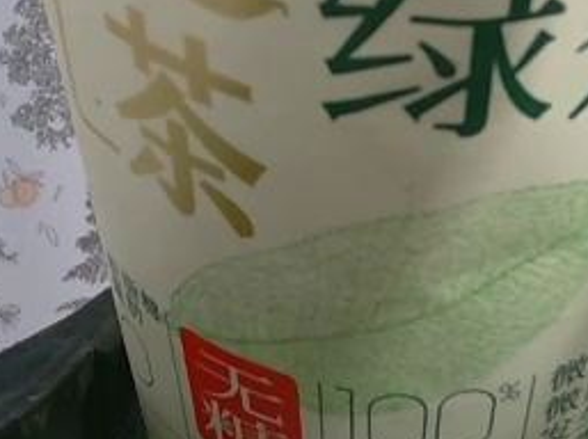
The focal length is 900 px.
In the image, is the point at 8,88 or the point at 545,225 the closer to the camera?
the point at 545,225

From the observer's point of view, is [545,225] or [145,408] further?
[145,408]

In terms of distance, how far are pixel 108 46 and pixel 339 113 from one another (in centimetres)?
1.8

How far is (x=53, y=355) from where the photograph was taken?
0.10m

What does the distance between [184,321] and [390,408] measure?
1.9 centimetres

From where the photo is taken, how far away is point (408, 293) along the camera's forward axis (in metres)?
0.07

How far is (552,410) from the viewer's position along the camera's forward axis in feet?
0.27

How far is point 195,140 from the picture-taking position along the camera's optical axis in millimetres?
65

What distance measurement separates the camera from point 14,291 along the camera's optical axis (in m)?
0.39

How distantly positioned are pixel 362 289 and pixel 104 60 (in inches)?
1.02

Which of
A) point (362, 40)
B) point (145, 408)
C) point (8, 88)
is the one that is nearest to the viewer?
point (362, 40)

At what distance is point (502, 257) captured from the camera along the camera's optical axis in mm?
68

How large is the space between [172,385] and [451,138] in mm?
42

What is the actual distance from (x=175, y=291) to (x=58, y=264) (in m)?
0.32

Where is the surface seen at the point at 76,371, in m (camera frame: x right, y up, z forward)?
(-0.022, -0.015, 0.094)

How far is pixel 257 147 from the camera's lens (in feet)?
0.21

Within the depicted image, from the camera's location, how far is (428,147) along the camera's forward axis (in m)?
0.06

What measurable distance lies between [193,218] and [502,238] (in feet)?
0.08

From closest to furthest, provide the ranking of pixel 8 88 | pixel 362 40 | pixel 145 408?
pixel 362 40
pixel 145 408
pixel 8 88

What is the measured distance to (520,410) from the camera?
81 millimetres

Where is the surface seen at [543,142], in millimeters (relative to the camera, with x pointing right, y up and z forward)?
(18, 5, 62)

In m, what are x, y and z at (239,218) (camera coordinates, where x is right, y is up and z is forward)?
(-0.004, 0.000, 0.068)
